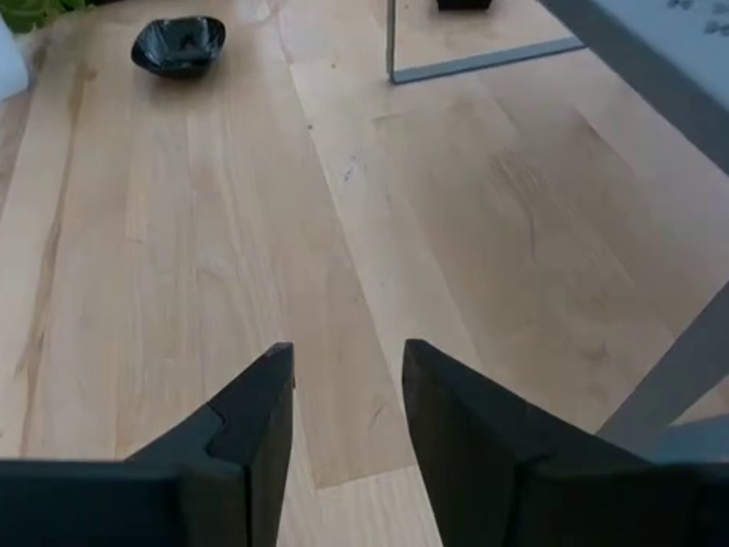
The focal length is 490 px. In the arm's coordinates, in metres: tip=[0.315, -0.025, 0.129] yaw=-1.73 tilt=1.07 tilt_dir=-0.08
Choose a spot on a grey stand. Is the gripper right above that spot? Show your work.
Grey stand: pixel (559, 46)
Where the gripper would land: (366, 517)
Error right in the image ≈ 0.191 m
Error up in the image ≈ 0.348 m
Image right, in the arm's axes = (cos(yaw), sin(yaw)) = (cos(-1.73), sin(-1.73)) = (-0.159, -0.987)
Image up, in the arm's axes = (-sin(yaw), cos(yaw)) = (0.987, -0.159)
Move = error right * image right + error up * image up = 0.191 * (-0.159, -0.987) + 0.348 * (0.987, -0.159) = (0.313, -0.244) m
Goal = tip + move = (0.315, -0.025) + (0.313, -0.244) = (0.628, -0.269) m
Length of the move = sqrt(0.313^2 + (-0.244)^2) = 0.397 m
Lined up (within 0.02 m)? 0.397 >= 0.02, so no
